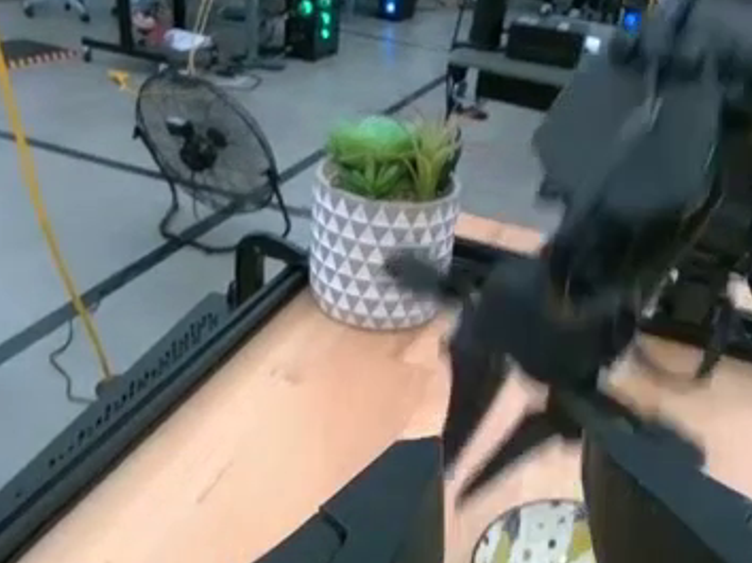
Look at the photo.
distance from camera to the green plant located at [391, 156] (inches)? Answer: 22.8 inches
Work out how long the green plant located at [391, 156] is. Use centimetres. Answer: 10.9 centimetres
